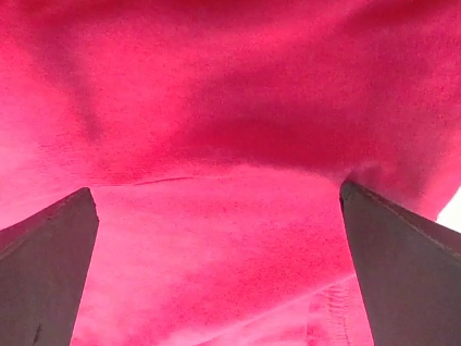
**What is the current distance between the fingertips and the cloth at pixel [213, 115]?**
approximately 0.028 meters

